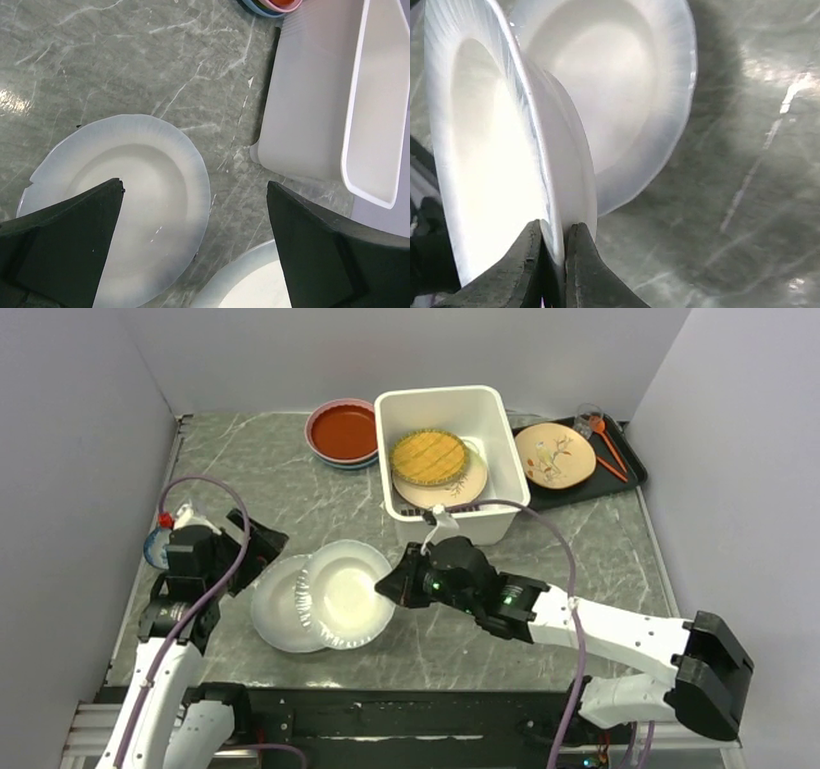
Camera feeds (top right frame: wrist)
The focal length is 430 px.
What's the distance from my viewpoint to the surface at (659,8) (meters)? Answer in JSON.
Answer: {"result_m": 0.297}
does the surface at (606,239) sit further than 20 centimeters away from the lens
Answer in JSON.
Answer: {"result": true}
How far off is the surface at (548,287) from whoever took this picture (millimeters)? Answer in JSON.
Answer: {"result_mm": 111}
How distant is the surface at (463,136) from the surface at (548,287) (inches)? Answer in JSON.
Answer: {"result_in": 5.8}
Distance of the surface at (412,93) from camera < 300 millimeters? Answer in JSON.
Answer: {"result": false}
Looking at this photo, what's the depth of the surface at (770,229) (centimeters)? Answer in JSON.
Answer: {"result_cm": 27.7}
